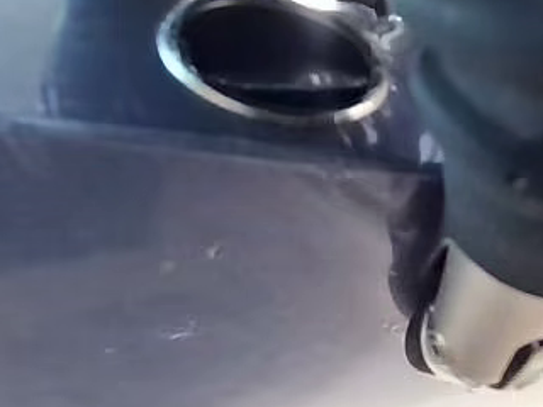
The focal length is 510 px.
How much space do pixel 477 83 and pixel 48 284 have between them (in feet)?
0.23

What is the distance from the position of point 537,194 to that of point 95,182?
6.0 cm

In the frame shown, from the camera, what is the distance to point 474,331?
9.6 cm

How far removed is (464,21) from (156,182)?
42mm

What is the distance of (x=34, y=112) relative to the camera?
0.07 m

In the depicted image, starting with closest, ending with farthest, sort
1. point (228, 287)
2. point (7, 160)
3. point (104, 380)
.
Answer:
point (7, 160), point (228, 287), point (104, 380)

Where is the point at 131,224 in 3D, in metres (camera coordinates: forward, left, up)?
(0.074, 0.019, -0.003)

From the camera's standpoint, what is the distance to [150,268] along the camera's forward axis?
8.2 cm

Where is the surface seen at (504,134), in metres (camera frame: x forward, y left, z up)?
(0.066, -0.031, 0.009)

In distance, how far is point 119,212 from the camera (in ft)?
0.23

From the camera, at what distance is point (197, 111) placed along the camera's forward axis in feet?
0.23

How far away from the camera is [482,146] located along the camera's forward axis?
0.220 feet

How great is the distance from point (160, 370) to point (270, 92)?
66 millimetres

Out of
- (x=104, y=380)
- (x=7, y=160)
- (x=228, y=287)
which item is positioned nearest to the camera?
(x=7, y=160)

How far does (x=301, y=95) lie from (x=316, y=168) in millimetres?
13

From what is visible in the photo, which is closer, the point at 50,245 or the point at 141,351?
the point at 50,245

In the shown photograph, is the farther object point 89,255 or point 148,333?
point 148,333

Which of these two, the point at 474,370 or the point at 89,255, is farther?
the point at 474,370

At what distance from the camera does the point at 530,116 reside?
0.06m

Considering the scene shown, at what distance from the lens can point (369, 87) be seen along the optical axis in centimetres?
7.5

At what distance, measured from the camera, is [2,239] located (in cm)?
7.6

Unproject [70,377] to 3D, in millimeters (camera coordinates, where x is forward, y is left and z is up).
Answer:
(116, 42, -37)
